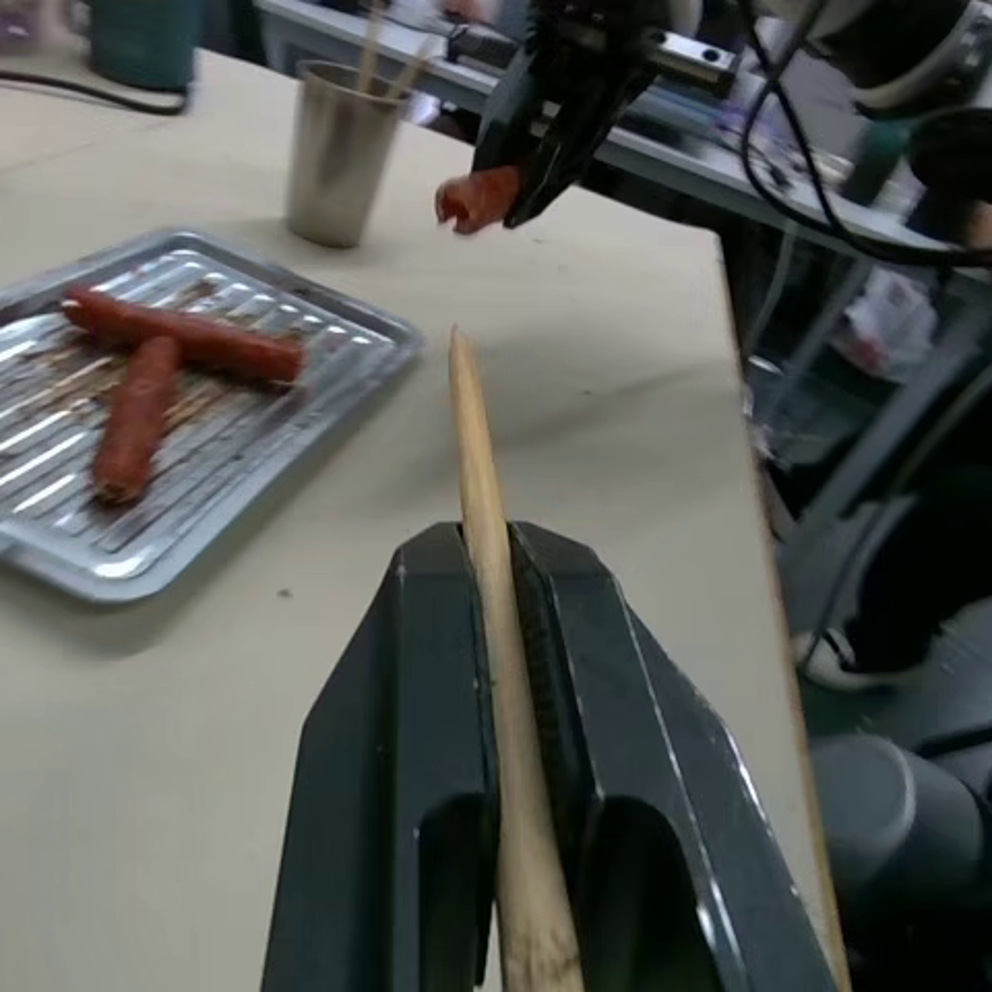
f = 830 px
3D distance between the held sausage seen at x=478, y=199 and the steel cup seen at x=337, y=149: 16 centimeters.
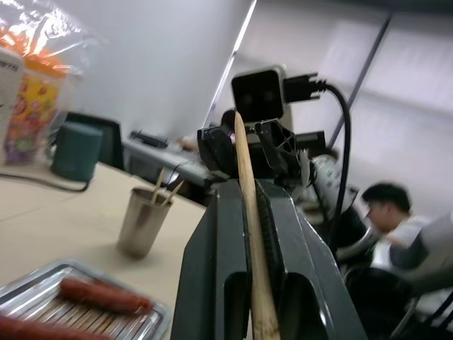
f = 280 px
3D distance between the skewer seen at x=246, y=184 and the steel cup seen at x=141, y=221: 33 centimeters.
